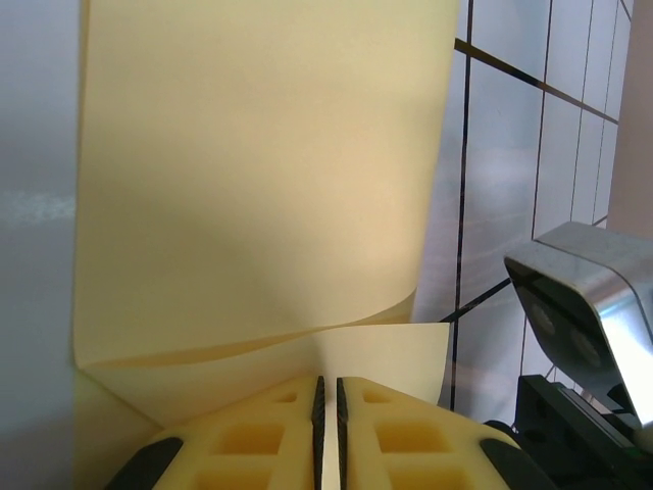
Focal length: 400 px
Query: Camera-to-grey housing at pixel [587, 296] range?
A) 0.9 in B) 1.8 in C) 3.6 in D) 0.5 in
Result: C
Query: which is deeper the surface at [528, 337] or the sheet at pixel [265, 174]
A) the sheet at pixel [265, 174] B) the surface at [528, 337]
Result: B
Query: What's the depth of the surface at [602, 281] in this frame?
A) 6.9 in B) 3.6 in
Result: B
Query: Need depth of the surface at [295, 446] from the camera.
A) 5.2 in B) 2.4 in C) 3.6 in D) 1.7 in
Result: B
